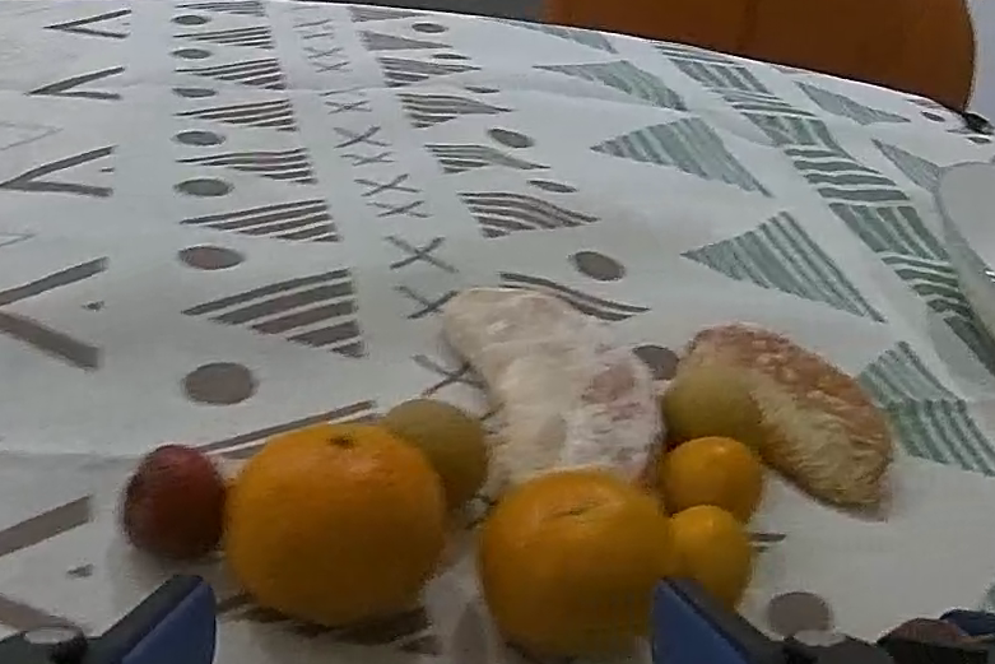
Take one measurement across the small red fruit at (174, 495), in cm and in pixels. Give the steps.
Physical size ≈ 2.3 cm
Edges: (168, 559), (179, 445)
Apparent size = √((179 - 168)² + (559 - 445)²) = 115 px
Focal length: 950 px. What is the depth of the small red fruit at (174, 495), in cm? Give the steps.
Distance = focal length × physical size / apparent size = 950 × 2.3 / 115 = 19.0 cm
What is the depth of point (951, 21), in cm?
77.4
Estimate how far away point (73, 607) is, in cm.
17.6
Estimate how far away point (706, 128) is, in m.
0.421
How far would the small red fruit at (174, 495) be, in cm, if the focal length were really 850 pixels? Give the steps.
Distance = focal length × physical size / apparent size = 850 × 2.3 / 115 = 17.0 cm
